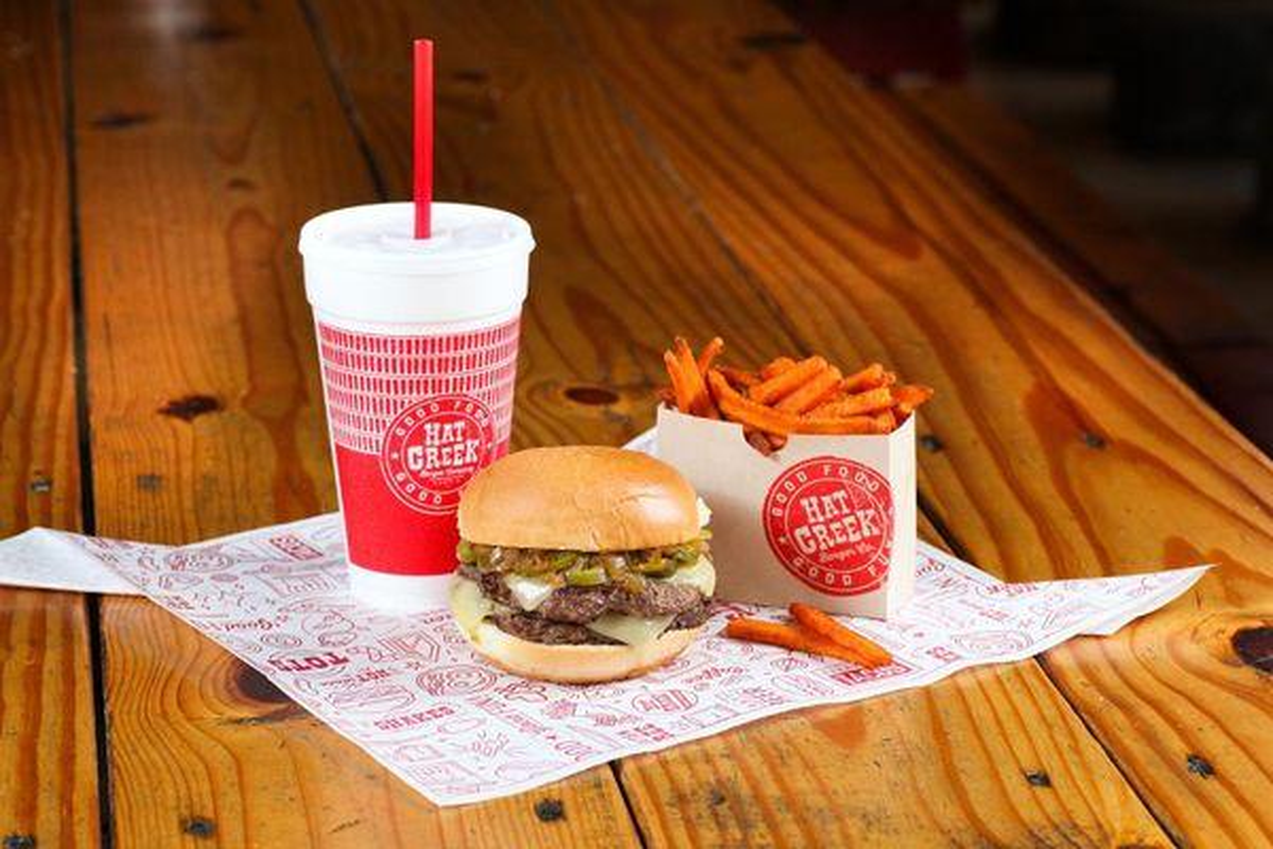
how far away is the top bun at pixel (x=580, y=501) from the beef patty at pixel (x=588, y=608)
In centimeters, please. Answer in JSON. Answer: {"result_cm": 4.6}
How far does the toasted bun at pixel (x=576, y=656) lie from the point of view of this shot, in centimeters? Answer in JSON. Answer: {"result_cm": 148.6}
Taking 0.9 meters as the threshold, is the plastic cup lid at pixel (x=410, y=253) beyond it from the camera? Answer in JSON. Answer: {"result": true}
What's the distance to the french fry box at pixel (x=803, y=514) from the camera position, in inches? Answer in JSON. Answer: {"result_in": 61.9}
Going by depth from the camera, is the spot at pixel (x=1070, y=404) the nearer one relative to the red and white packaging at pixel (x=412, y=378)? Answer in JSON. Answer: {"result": false}
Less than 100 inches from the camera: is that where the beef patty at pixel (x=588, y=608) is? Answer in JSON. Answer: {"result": true}
